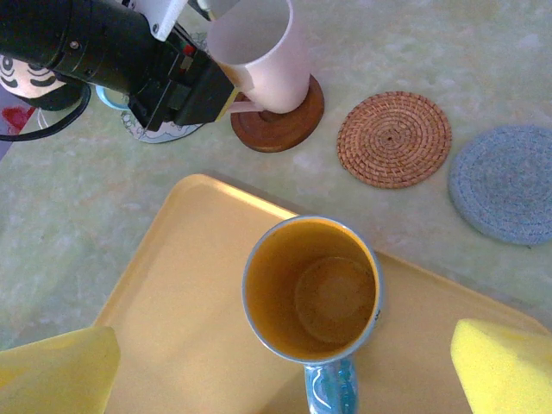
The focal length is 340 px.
Assuming x increases rightward, does the round brown coaster near x=395, y=137 have a larger x-coordinate than the image's centre pixel?
Answer: yes
If the blue mug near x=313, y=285 and the blue handle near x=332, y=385 swapped places, would the blue mug end up farther from the camera than it is now?
Answer: no
After rotating the image 180 degrees, would the blue mug be shown higher than the blue handle?
Answer: no
